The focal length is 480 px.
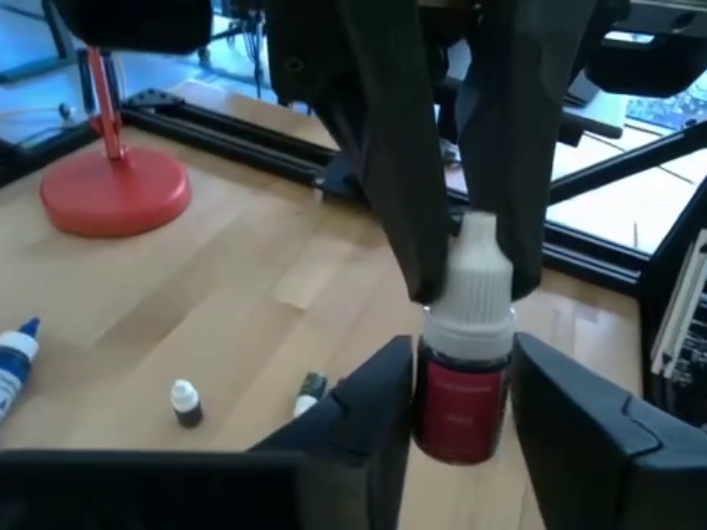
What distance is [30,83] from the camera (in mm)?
2720

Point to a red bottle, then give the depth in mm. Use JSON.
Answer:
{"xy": [460, 386], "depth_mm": 90}

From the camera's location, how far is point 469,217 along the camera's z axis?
3.64 inches

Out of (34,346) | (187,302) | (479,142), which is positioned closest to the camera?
(479,142)

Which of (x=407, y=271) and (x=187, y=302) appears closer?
(x=407, y=271)

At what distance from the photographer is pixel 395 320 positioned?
47.5cm

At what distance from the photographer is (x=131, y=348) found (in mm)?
428

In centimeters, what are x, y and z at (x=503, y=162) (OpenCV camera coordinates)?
(3.2, -2.2, 9.9)

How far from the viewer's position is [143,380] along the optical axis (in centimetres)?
40.5

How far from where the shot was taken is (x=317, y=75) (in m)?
0.127

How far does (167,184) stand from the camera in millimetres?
569

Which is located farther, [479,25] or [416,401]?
[479,25]

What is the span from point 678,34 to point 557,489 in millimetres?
140

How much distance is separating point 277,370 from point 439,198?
1.165 feet

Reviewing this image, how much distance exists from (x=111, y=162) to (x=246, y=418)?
0.370 meters

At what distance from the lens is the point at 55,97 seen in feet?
8.629

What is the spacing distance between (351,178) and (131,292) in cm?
28.3

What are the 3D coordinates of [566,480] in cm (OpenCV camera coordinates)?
(3.3, 3.3, 7.0)
